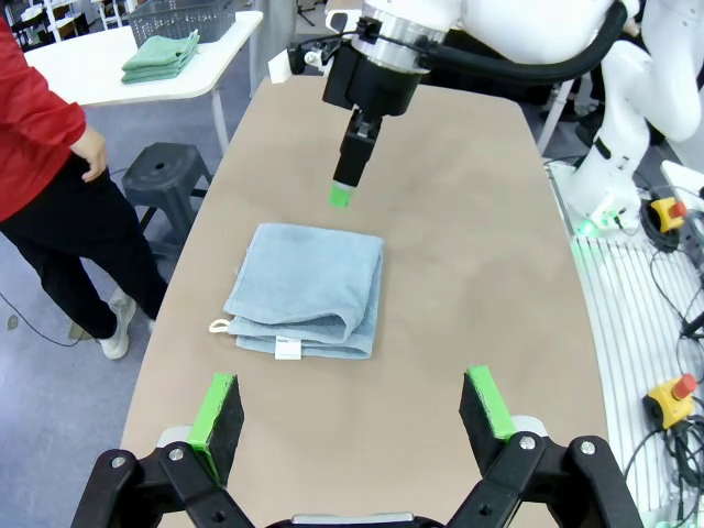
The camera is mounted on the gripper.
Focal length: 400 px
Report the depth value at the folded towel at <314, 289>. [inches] 20.5 in
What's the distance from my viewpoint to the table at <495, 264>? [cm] 55.8 cm
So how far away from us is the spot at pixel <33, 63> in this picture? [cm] 104.0 cm
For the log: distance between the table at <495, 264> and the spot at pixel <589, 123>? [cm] 235.3 cm
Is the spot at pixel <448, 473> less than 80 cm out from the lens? yes
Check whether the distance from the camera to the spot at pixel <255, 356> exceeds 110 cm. no
